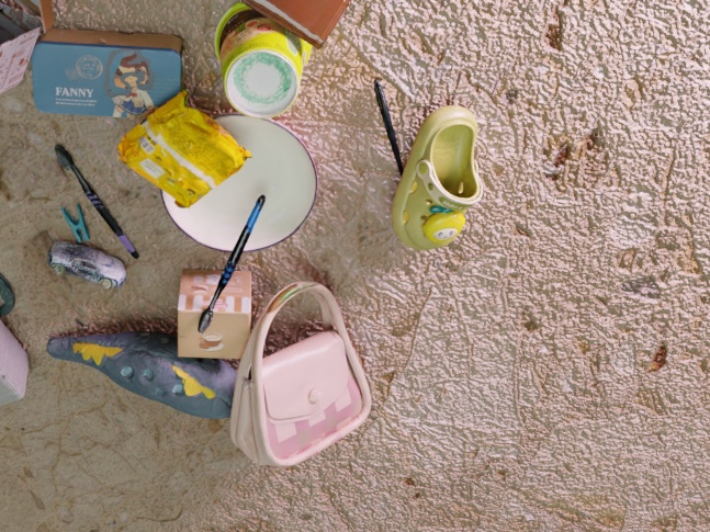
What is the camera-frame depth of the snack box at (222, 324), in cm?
130.9
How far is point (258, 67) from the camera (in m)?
1.045
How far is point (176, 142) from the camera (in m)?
1.128
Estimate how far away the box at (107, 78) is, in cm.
114.7
